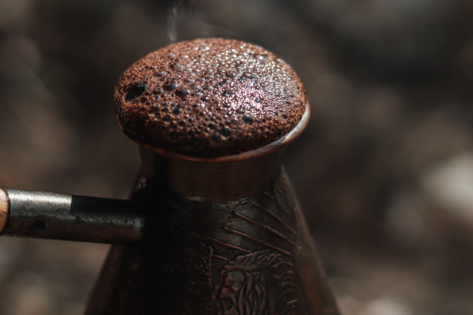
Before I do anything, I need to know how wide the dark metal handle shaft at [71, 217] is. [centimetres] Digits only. 1.5
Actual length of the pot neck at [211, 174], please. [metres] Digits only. 0.046
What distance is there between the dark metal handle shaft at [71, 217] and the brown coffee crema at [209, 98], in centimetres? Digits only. 6.4
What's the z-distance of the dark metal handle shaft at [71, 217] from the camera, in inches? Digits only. 12.1
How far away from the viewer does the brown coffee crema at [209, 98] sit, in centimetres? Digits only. 29.5
